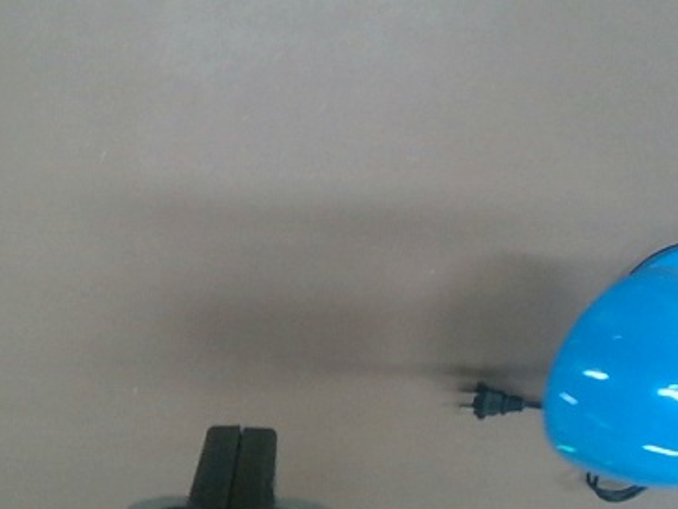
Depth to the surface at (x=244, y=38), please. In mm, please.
Approximately 517 mm.

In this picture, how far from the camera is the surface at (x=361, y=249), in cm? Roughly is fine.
56 cm from the camera.

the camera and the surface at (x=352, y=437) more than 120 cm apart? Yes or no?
No.

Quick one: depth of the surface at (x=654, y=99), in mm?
Looks like 547 mm.

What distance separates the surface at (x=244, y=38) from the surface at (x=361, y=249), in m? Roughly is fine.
That's roughly 0.18 m.

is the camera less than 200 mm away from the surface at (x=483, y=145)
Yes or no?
No.

